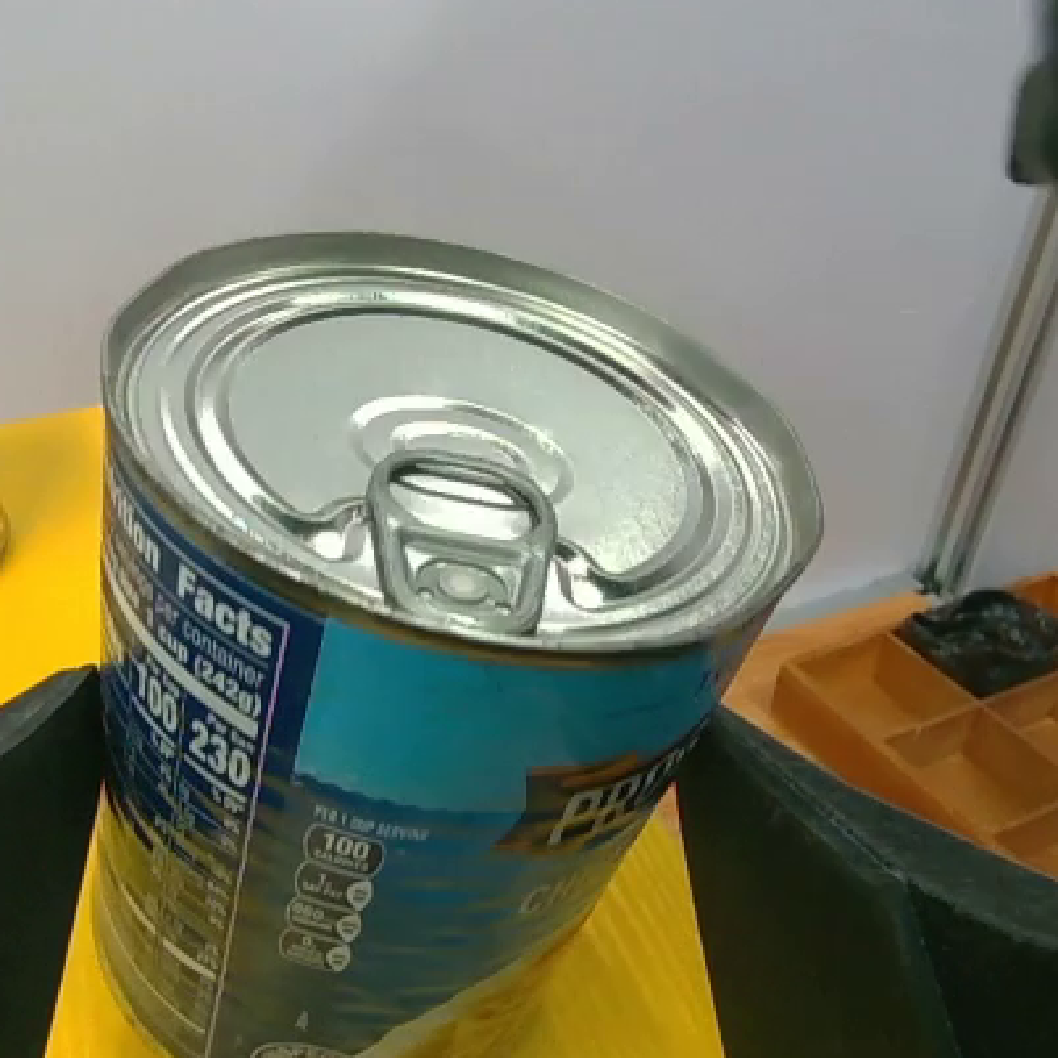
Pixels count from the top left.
gripper opening for the blue-labelled can at pixel x=456, y=535 - 7.1cm.
the blue-labelled can at pixel x=456, y=535 tip-to-tip length - 12.3cm.
